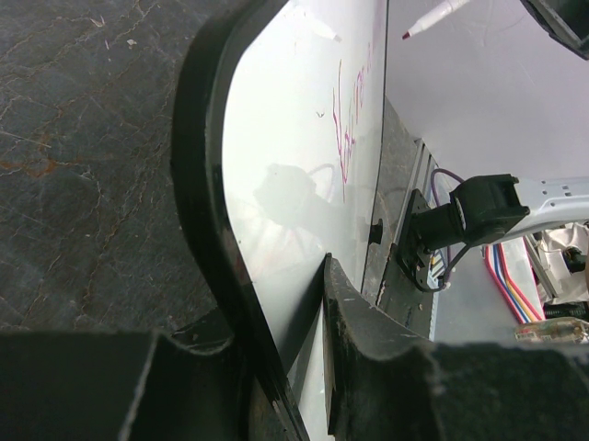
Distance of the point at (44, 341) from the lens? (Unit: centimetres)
About 3.4 centimetres.
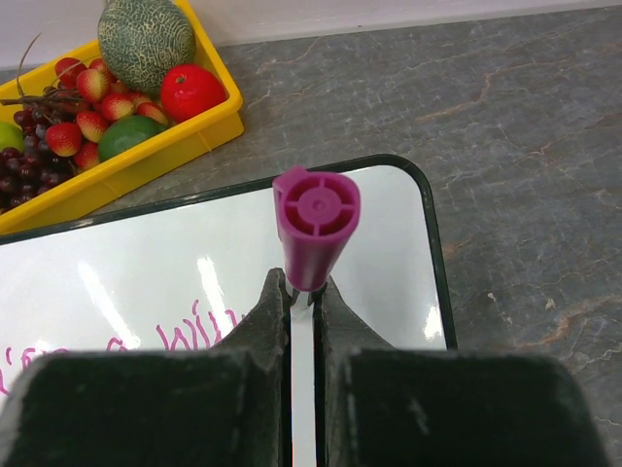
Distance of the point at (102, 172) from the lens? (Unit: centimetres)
About 41.8 centimetres.
